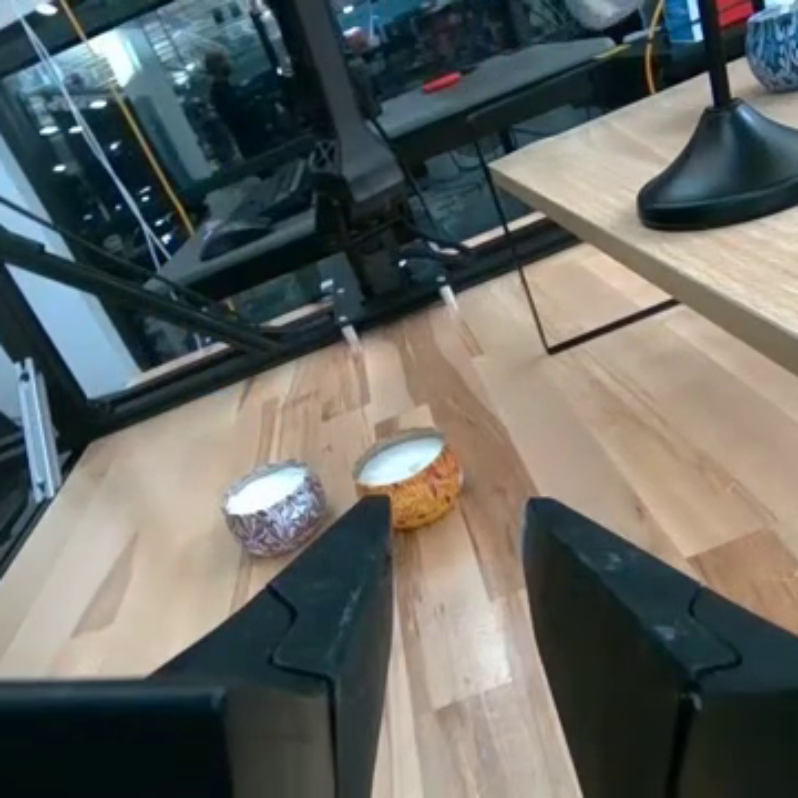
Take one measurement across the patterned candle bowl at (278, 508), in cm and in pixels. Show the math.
Real size ≈ 6.0 cm
Opposite edges: (235, 536), (318, 480)
Size in pixels = sqrt((318 - 235)^2 + (536 - 480)^2) = 100 px
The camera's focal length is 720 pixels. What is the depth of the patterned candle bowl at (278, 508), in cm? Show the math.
Distance from the camera = focal length * real size / size in pixels = 720 * 6.0 / 100 = 43.2 cm
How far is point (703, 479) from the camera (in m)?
0.36
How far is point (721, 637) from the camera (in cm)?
6.4
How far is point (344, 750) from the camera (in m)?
0.06
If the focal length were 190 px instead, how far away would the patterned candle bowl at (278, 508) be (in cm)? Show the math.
Distance from the camera = focal length * real size / size in pixels = 190 * 6.0 / 100 = 11.4 cm
